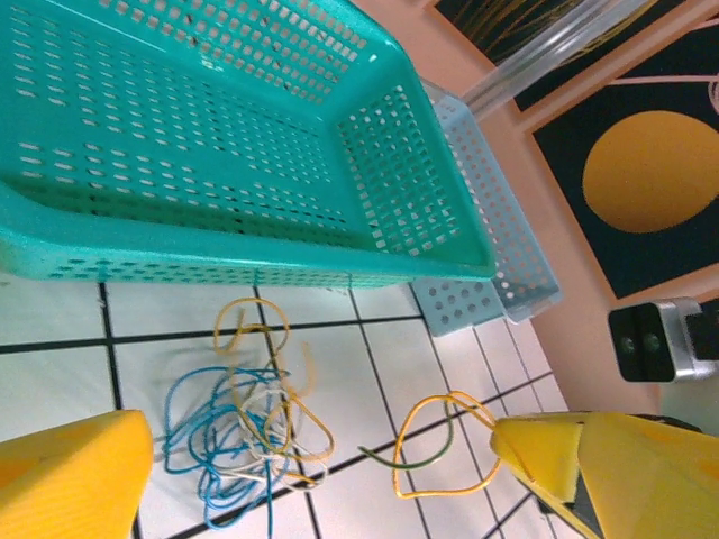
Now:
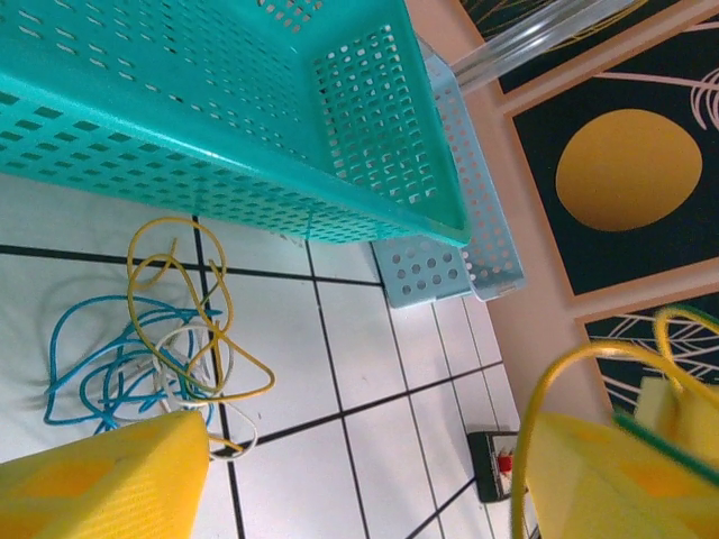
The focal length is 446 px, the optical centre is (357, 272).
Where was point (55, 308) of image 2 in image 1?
[164, 381]
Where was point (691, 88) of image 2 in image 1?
[708, 83]
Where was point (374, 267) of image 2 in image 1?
[413, 302]
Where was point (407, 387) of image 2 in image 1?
[456, 410]
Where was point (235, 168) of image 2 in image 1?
[287, 267]
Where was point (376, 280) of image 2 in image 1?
[417, 313]
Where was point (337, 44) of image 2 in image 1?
[357, 107]
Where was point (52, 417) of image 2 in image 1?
[169, 466]
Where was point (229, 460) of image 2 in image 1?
[306, 491]
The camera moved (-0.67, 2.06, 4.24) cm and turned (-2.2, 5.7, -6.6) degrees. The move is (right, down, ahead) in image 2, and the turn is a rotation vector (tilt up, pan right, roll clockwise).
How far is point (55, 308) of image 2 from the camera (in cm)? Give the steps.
Same point in image 1: (164, 381)
Lens distortion: small
Corrected for the turn = (164, 381) rotated by (2.2, -5.7, 6.6) degrees = (100, 342)
Shift in x = 100 - 55 = 45 px
Pixels from centre = 100 - 357 = -257 px
Depth = (focal length * move right - pixels from centre * move ahead) / shift = (446 * (-0.67) - (-257) * 4.24) / 45 = (-298.82 - (-1089.68)) / 45 = 790.86 / 45 = 17.6 cm
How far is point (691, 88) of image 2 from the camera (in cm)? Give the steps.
Same point in image 1: (708, 83)
Lens distortion: small
Corrected for the turn = (708, 83) rotated by (2.2, -5.7, 6.6) degrees = (664, 114)
Shift in x = 664 - 691 = -27 px
Pixels from centre = 664 - 357 = 307 px
Depth = (focal length * move right - pixels from centre * move ahead) / shift = (446 * (-0.67) - 307 * 4.24) / (-27) = (-298.82 - 1301.68) / (-27) = -1600.5 / (-27) = 59.3 cm
